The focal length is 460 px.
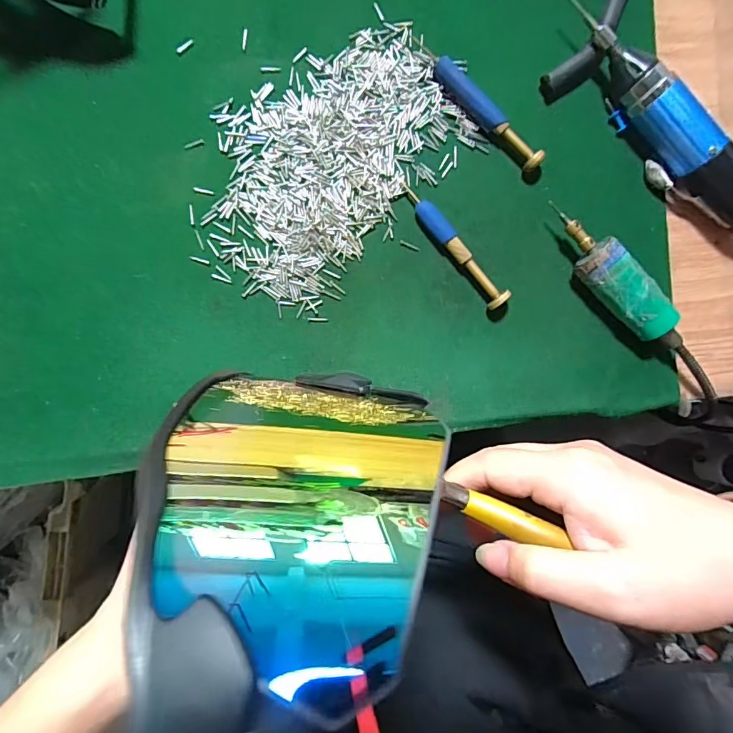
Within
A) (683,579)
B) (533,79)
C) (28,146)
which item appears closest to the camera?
(683,579)

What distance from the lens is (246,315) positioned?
276 millimetres

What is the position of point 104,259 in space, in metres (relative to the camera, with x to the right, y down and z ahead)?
(-0.153, -0.062, 0.268)

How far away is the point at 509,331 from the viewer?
295 mm

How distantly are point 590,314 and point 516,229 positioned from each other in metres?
0.07

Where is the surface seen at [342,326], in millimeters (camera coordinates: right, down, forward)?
(-15, -25, 283)

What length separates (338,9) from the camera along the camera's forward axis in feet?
0.93

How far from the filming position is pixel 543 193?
0.30 meters

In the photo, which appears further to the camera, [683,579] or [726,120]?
[726,120]

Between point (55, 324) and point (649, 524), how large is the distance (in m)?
0.31

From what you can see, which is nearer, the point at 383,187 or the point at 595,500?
the point at 595,500

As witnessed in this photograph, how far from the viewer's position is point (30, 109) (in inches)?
10.52

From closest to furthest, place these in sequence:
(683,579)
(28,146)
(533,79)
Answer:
(683,579) → (28,146) → (533,79)

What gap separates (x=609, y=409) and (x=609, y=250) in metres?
0.10

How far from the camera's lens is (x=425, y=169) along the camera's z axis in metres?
0.29

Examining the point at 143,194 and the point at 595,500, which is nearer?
the point at 595,500

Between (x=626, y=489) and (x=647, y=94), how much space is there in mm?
243

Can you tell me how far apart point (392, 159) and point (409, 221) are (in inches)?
1.54

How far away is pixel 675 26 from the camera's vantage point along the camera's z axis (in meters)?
0.31

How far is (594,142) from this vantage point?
30.0 cm

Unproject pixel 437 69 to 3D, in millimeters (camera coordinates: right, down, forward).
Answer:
(43, -181, 281)

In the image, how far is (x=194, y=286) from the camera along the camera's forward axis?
273mm

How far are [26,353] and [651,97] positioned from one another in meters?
0.39
